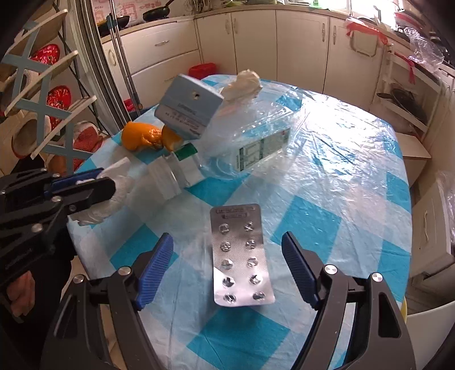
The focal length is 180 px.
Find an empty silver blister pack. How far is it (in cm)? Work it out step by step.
Pixel: (240, 253)
Endpoints: (212, 258), (265, 253)
Size in pixels = √((265 − 212)² + (258 − 253)²) = 53 px
True size ≈ 4.2 cm
Depth = focal length × true size / size in pixels = 180 × 4.2 / 53 = 14.3 cm
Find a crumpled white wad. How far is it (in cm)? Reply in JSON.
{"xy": [122, 190], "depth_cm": 12.6}
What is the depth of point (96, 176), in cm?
11.1
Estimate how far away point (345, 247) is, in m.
0.13
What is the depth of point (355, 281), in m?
0.06
